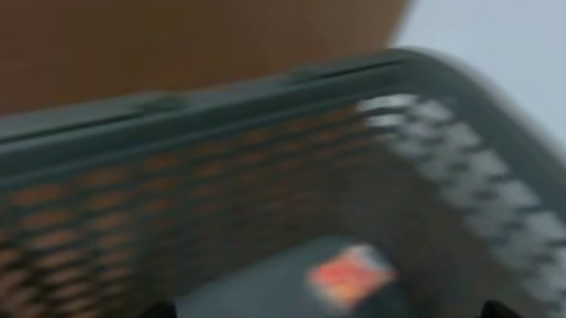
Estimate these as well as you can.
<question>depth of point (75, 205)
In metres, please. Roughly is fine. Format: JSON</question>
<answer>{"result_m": 0.29}</answer>
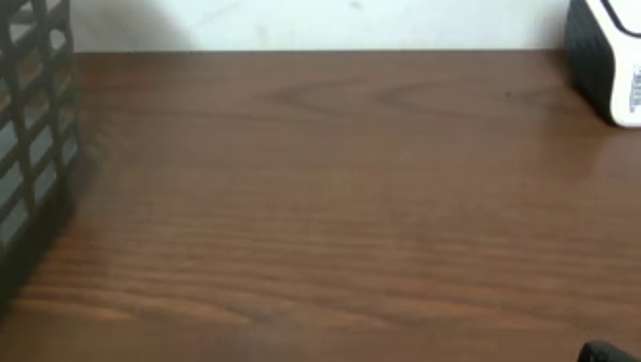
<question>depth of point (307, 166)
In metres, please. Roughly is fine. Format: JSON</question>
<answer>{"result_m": 0.44}</answer>
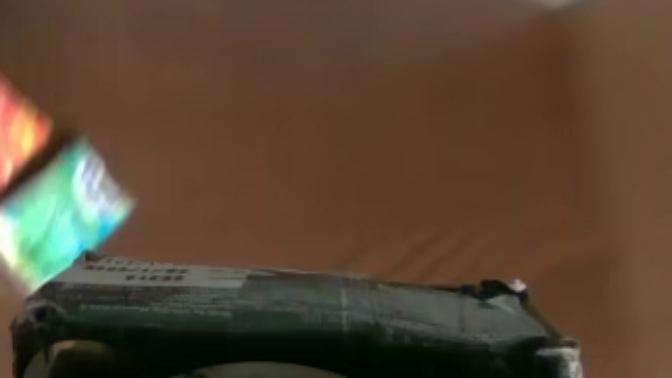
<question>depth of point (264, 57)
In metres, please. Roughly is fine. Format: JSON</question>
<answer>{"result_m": 0.52}</answer>
